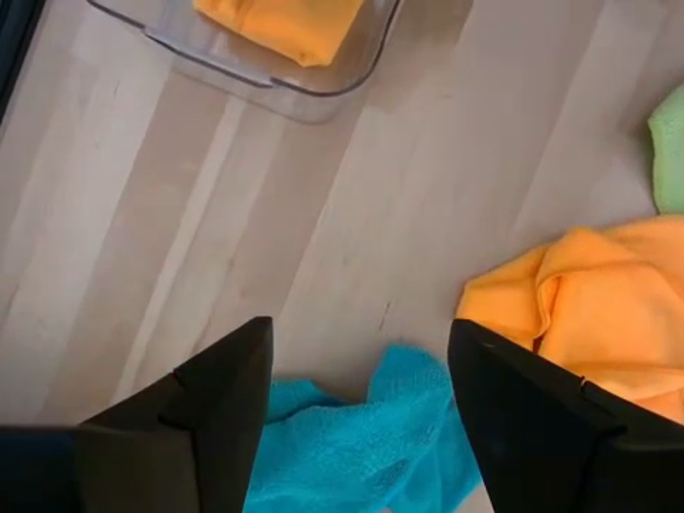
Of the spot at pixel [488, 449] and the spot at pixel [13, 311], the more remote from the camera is the spot at pixel [13, 311].
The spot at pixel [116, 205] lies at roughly 13 inches from the camera.
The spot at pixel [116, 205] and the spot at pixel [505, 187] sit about 11 inches from each other.
